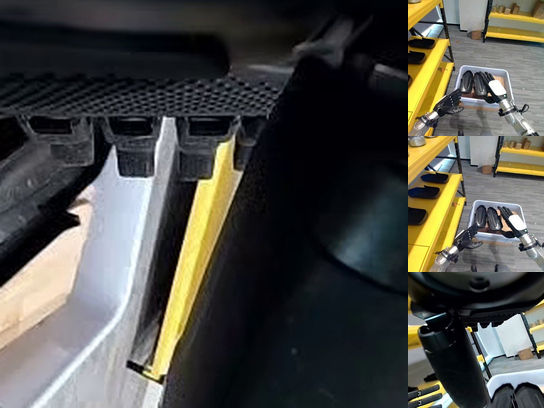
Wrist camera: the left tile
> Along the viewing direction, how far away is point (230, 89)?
9.0 centimetres.
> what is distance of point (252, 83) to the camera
8.6 centimetres.
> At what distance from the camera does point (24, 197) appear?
48.8 centimetres.
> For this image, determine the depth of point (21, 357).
65.9 centimetres.
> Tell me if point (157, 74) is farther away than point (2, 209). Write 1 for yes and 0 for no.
0
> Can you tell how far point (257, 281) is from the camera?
6.2 centimetres.
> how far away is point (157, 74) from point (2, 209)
44.1 centimetres.
